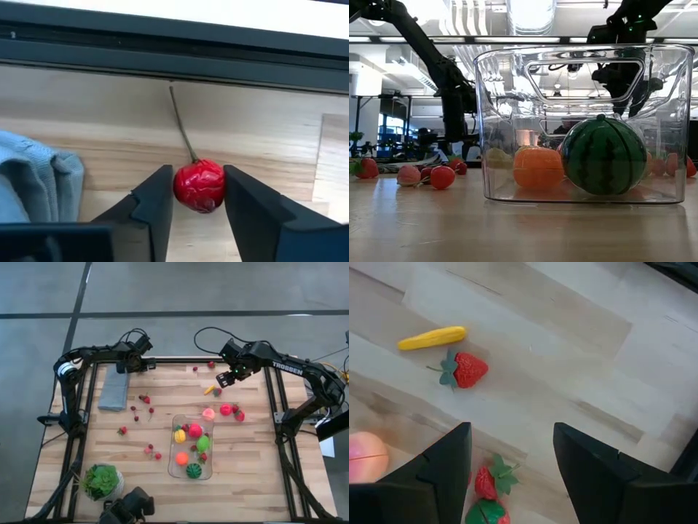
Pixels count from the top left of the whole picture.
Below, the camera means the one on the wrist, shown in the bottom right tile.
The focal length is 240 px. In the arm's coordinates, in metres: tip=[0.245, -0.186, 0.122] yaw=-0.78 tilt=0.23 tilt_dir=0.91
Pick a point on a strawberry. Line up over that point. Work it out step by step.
Strawberry: pixel (464, 369)
Spot straight below the gripper: (510, 394)
Offset right in the image ≈ -0.040 m
Offset up in the image ≈ 0.025 m
Image right, in the arm's axes = (cos(yaw), sin(yaw)) = (cos(-0.78), sin(-0.78)) = (0.711, -0.703)
Image up, in the arm's axes = (-sin(yaw), cos(yaw)) = (0.703, 0.711)
Move = offset right × image right + offset up × image up = -0.040 × (0.711, -0.703) + 0.025 × (0.703, 0.711) = (-0.011, 0.046) m
Goal = tip + move = (0.245, -0.186) + (-0.011, 0.046) = (0.234, -0.140) m
Distance to move = √((-0.011)² + 0.046²) = 0.047 m
Lined up before moving (within 0.02 m)? 0.047 ≥ 0.02, so no
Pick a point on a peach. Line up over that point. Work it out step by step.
Peach: pixel (355, 458)
Spot straight below the gripper: (510, 394)
Offset right in the image ≈ -0.135 m
Offset up in the image ≈ -0.052 m
Image right, in the arm's axes = (cos(yaw), sin(yaw)) = (cos(-0.78), sin(-0.78)) = (0.711, -0.703)
Image up, in the arm's axes = (-sin(yaw), cos(yaw)) = (0.703, 0.711)
Move = offset right × image right + offset up × image up = -0.135 × (0.711, -0.703) + (-0.052) × (0.703, 0.711) = (-0.133, 0.058) m
Goal = tip + move = (0.245, -0.186) + (-0.133, 0.058) = (0.112, -0.128) m
Distance to move = √((-0.133)² + 0.058²) = 0.145 m
Lined up before moving (within 0.02 m)? 0.145 ≥ 0.02, so no
